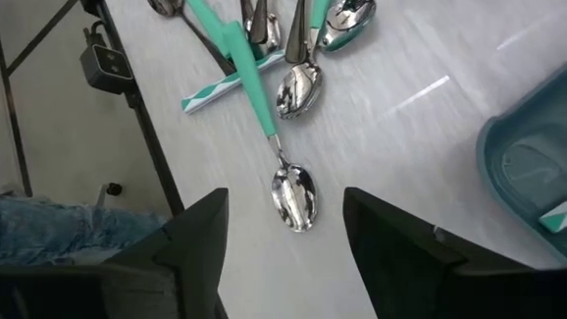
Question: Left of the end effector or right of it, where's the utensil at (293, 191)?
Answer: Easy: right.

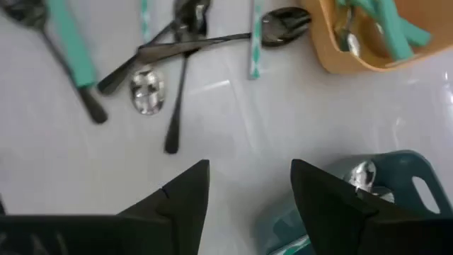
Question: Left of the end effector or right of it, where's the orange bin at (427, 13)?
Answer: Easy: right.

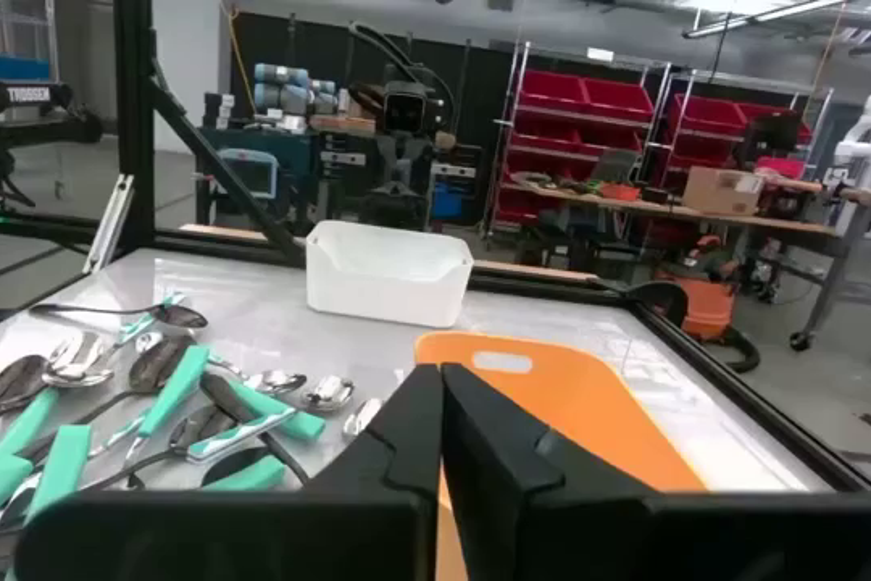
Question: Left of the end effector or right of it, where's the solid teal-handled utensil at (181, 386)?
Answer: Easy: left.

